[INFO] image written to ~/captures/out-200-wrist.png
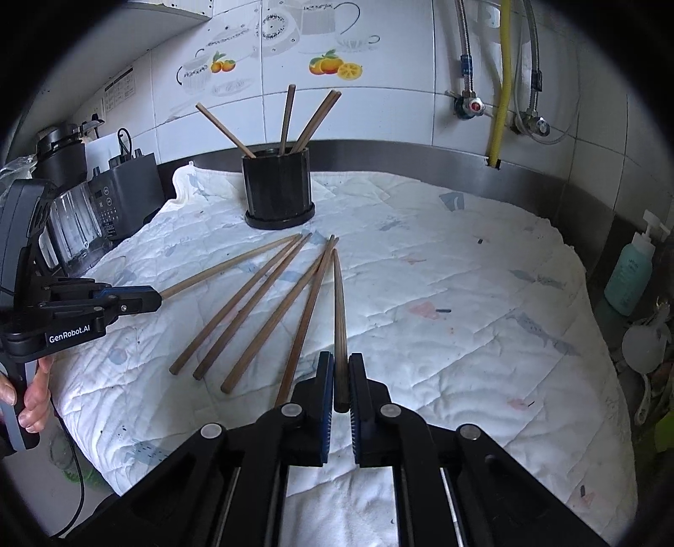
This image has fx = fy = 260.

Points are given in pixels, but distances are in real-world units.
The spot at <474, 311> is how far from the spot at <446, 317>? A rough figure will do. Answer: approx. 3 centimetres
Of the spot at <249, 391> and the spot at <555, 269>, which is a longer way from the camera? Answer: the spot at <555, 269>
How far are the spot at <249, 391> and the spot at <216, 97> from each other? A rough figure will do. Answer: approx. 57 centimetres
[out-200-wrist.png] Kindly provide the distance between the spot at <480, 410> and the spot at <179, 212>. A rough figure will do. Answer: approx. 59 centimetres
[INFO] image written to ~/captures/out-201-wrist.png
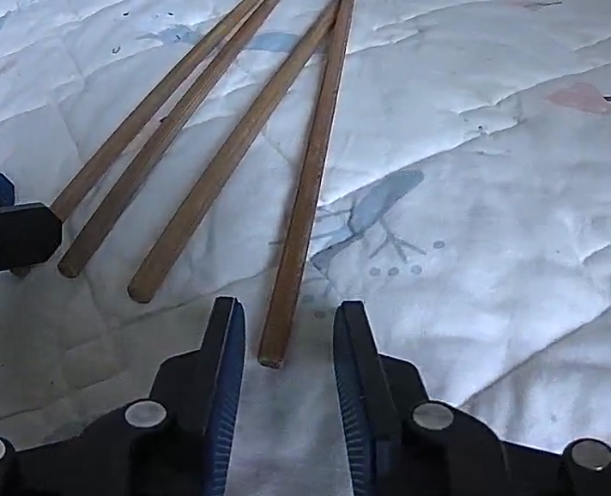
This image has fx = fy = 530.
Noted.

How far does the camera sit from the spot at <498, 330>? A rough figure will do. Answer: approx. 13 centimetres
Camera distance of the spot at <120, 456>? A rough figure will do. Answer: approx. 7 centimetres
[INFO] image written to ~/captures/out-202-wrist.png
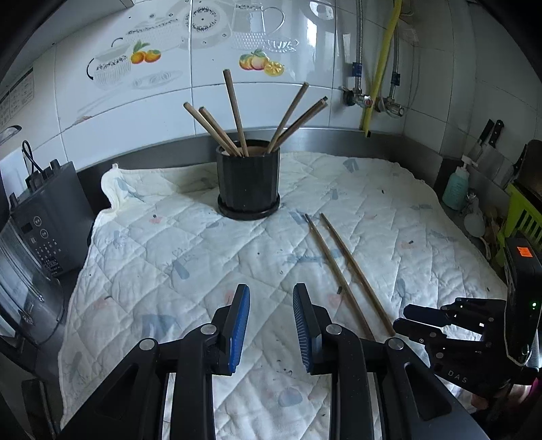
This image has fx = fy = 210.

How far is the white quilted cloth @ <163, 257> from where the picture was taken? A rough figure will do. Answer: approx. 27 centimetres
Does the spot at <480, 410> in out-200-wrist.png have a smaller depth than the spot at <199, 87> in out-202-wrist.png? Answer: yes
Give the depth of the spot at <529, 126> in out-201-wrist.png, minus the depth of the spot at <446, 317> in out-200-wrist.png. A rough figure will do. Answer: -4 centimetres
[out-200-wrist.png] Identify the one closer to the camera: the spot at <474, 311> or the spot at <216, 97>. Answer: the spot at <474, 311>
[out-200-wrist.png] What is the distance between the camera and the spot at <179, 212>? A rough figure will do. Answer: approx. 46 centimetres
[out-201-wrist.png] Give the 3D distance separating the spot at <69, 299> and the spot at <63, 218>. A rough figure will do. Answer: approx. 4 centimetres
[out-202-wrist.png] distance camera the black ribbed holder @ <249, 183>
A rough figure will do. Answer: approx. 31 centimetres
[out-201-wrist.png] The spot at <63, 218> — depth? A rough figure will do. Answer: approx. 17 centimetres
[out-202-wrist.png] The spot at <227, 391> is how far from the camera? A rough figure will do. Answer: approx. 15 centimetres
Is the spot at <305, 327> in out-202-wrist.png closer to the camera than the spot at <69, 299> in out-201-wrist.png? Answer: yes
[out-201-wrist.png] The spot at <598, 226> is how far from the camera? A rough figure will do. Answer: approx. 14 centimetres
